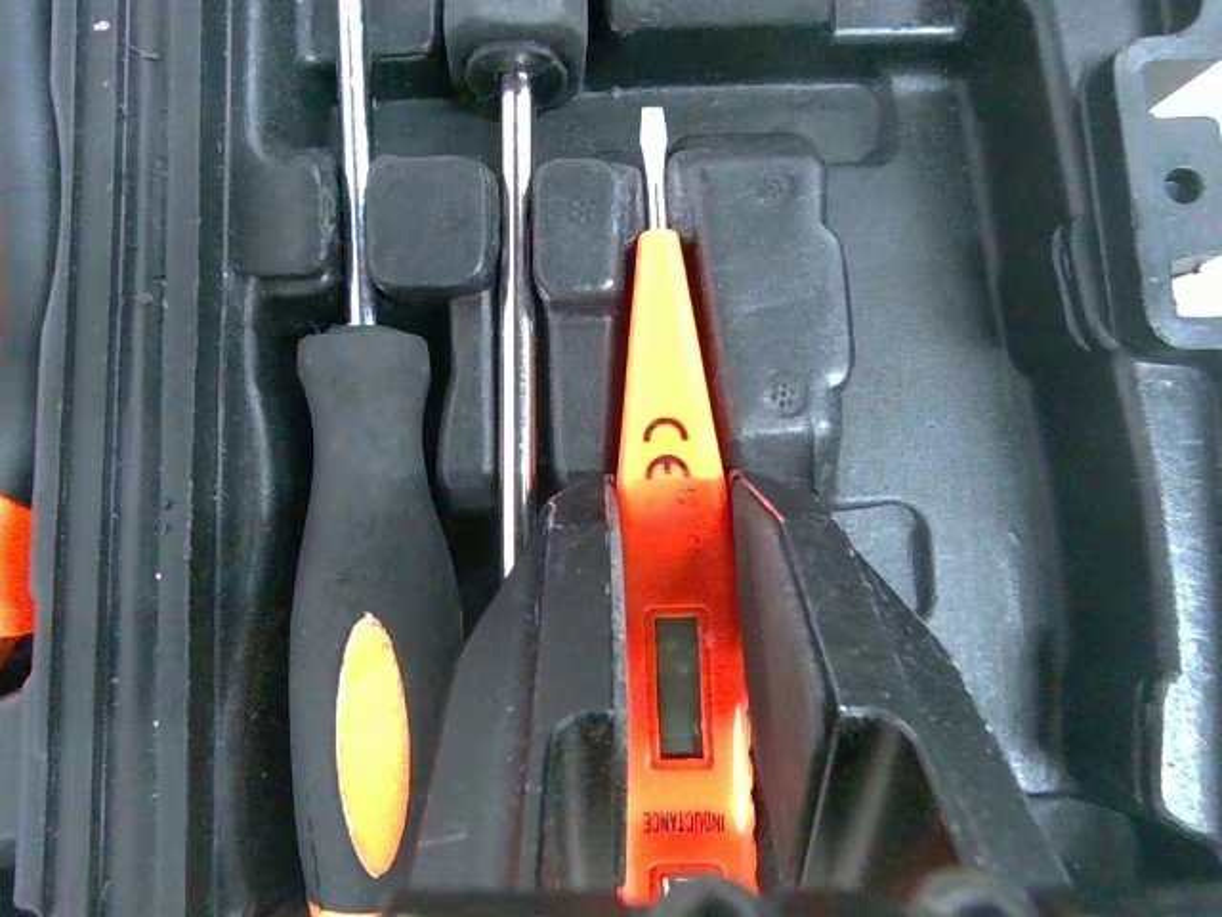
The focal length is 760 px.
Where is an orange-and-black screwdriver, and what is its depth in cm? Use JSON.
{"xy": [690, 730], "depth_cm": 9.4}
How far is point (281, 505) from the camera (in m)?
0.103
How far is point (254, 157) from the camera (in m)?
0.106
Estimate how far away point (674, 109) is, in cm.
12.4
